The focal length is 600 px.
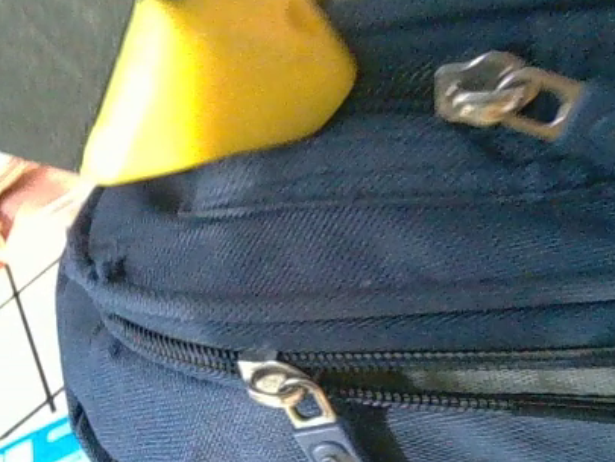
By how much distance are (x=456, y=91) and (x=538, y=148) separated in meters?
0.01

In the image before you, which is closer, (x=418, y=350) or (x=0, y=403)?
(x=418, y=350)

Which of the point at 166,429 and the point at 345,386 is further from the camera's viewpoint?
the point at 166,429

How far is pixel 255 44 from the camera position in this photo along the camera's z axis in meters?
0.07

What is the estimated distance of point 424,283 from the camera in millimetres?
88

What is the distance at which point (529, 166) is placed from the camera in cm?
8.5

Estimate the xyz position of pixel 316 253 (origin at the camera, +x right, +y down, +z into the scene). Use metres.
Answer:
(0.001, 0.004, 0.093)

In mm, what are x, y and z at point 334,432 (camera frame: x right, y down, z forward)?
(5, 33, 97)

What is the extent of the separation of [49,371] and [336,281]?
0.32 m

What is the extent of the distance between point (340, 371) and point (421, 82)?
0.04m

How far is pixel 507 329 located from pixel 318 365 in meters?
0.03

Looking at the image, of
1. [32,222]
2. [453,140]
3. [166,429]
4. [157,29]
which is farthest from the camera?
[32,222]

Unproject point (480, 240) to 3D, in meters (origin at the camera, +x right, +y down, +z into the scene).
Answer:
(0.025, 0.002, 0.086)

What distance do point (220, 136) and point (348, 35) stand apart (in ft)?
0.08

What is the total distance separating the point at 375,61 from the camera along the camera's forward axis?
3.45 inches

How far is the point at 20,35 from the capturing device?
2.67 inches

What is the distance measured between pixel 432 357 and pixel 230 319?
0.107 feet

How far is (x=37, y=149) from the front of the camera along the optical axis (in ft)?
0.28

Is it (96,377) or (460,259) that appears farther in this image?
(96,377)

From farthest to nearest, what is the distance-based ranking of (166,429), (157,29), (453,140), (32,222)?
(32,222) > (166,429) > (453,140) > (157,29)

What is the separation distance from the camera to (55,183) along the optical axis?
43.3 centimetres

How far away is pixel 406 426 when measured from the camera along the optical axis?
0.10 metres

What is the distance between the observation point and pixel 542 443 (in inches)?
3.62
